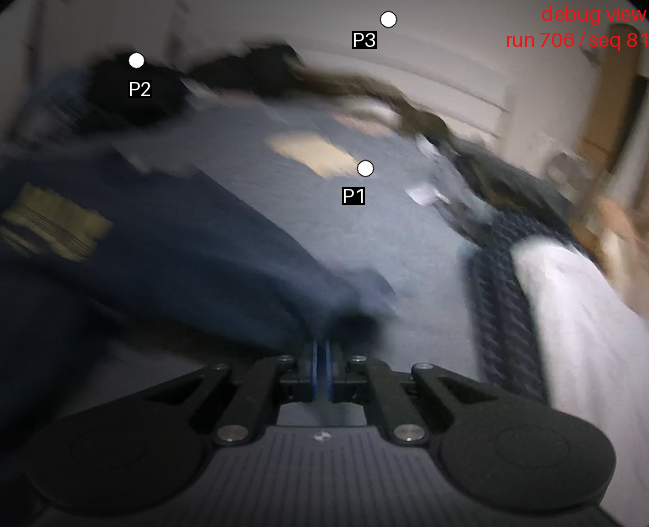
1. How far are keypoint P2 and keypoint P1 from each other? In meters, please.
0.749 m
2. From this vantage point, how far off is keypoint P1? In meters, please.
0.659 m
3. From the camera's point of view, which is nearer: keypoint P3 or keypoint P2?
Keypoint P2
